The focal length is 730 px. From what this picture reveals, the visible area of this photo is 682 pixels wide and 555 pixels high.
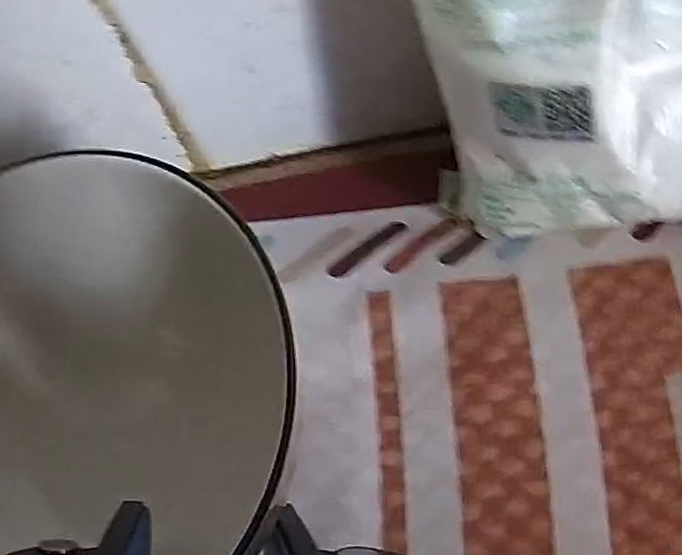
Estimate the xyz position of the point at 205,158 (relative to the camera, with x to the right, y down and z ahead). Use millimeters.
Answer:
(-41, -38, 224)

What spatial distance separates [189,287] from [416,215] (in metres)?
0.079

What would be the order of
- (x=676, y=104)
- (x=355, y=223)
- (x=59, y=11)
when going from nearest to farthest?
(x=676, y=104)
(x=59, y=11)
(x=355, y=223)

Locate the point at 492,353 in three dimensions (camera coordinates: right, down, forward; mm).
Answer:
(37, 17, 172)

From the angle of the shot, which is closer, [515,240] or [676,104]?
[676,104]

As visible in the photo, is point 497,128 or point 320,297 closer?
point 497,128

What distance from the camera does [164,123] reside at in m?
0.212

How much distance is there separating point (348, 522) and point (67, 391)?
70 mm

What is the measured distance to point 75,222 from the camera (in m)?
0.150

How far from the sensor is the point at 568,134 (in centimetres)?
14.9

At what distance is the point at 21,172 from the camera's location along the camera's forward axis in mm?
151

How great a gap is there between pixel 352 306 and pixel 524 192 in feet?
0.174

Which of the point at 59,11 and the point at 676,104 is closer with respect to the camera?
the point at 676,104

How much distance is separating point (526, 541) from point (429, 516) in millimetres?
23

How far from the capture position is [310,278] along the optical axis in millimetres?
195

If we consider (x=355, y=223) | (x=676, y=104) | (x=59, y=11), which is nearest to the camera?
(x=676, y=104)

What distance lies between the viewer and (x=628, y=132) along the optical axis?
146 millimetres

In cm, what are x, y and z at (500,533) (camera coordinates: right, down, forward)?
(3.6, 5.4, 15.0)

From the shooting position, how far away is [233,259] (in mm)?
136

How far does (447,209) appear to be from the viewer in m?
0.198

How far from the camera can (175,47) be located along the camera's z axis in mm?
190

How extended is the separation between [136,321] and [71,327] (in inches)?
0.68
